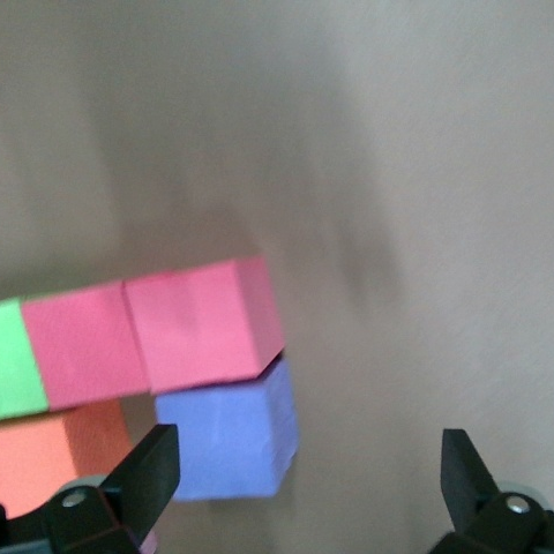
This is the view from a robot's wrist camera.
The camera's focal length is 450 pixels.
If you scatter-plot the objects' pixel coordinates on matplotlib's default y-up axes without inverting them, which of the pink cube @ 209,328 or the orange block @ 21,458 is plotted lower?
The pink cube
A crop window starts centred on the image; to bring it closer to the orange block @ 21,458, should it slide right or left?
Left
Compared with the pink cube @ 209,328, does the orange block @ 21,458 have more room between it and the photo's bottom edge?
No
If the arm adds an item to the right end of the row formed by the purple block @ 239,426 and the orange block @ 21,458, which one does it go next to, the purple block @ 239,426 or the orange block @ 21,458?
The purple block
